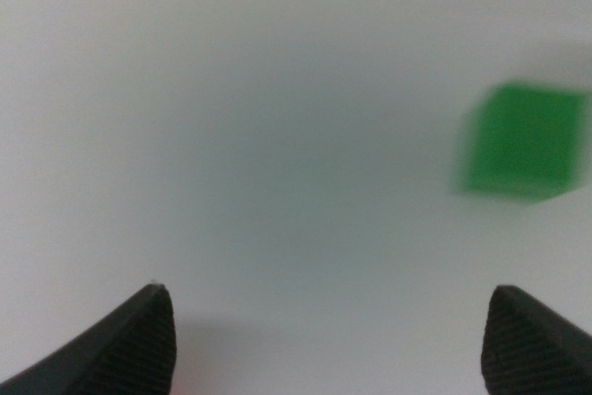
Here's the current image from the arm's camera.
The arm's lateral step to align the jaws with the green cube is 11.1 cm right.
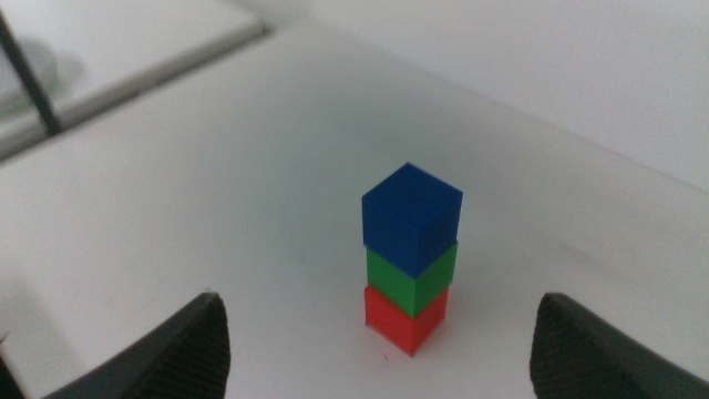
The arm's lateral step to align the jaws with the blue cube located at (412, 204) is 3.3 cm right.
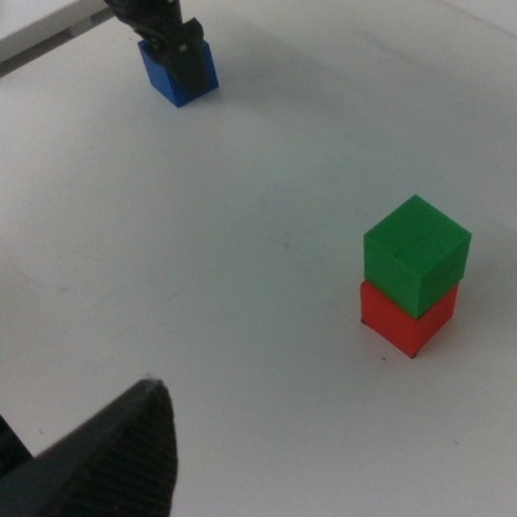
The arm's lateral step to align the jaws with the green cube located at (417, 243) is 4.5 cm right.
